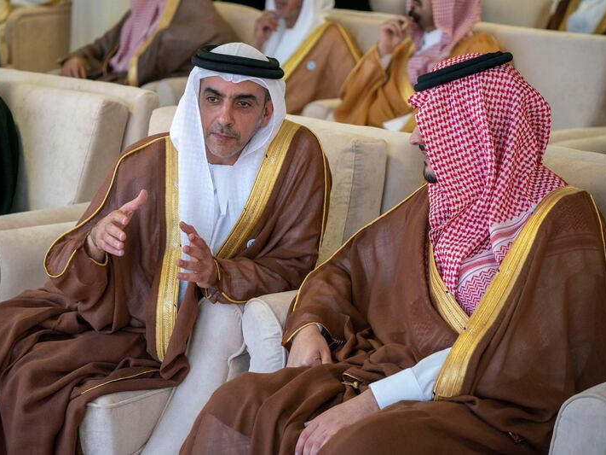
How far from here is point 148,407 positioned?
2.66m

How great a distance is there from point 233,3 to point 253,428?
4795mm

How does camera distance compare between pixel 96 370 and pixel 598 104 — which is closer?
pixel 96 370

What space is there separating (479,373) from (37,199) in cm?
221

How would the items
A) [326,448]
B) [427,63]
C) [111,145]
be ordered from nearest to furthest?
1. [326,448]
2. [111,145]
3. [427,63]

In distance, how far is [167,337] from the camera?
2726 millimetres

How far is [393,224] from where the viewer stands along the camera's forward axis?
2.75 metres

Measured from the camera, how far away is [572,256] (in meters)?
2.26

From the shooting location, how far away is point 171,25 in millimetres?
5721

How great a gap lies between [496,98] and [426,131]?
0.20 m

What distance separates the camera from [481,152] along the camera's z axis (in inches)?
95.1

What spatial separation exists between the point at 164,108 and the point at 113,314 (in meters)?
1.00

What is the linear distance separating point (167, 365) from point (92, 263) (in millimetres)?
353

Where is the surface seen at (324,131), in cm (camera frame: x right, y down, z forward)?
(7, -32, 328)

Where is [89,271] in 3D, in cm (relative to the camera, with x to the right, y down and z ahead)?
(-60, 12, 269)

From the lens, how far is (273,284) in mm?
2792

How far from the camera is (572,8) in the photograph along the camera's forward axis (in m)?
5.48

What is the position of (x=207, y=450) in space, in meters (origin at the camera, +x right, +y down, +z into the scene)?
(-0.22, 0.52, 2.25)

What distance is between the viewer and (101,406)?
254 cm

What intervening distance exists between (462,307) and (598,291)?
36 centimetres

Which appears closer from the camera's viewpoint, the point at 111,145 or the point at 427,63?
the point at 111,145

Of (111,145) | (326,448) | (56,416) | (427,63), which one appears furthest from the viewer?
(427,63)

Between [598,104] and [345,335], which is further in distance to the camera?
[598,104]
